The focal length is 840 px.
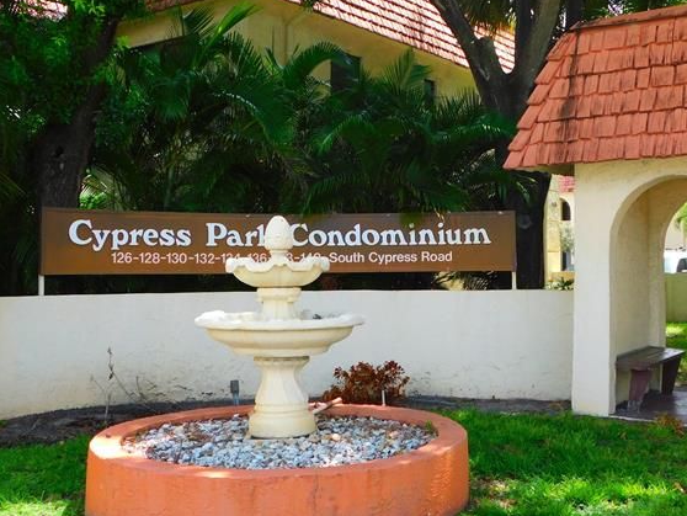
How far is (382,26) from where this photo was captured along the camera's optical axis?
15.3 m

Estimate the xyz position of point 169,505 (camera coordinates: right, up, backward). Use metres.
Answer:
(-1.06, -1.51, -5.29)

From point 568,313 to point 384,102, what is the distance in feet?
12.2

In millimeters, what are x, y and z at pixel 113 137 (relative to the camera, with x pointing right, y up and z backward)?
(-2771, 1464, -10274)

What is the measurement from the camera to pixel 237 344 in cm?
618

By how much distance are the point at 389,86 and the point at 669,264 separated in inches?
822

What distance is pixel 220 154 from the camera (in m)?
11.0

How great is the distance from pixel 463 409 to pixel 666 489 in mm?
3385

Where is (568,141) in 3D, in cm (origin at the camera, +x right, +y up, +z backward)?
(239, 124, -877)

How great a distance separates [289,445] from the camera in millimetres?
6341

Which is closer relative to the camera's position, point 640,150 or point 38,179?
point 640,150

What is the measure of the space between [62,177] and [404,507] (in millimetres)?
6601

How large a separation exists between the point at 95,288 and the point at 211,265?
1.59 m

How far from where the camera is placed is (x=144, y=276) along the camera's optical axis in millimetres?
10905

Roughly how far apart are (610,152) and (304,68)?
4.65 metres

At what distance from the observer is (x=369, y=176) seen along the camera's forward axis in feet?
35.6

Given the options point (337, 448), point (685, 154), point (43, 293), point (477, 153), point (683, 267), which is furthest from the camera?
point (683, 267)

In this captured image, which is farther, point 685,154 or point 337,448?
point 685,154

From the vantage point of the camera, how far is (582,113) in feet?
29.0

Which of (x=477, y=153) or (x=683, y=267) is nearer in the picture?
(x=477, y=153)

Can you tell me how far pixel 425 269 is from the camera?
1046 centimetres

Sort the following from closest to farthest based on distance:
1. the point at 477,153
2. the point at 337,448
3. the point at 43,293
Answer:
the point at 337,448
the point at 43,293
the point at 477,153

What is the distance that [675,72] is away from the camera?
845cm
